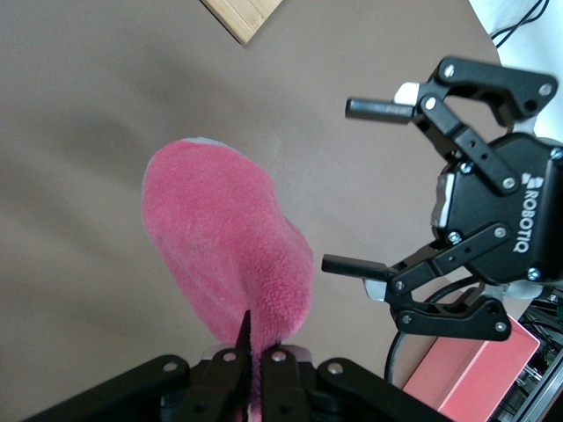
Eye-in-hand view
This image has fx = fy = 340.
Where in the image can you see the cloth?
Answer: (230, 247)
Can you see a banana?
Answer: no
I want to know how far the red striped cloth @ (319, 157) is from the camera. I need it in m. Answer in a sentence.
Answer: There isn't a red striped cloth in this view.
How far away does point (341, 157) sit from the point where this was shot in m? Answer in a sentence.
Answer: Its depth is about 0.581 meters.
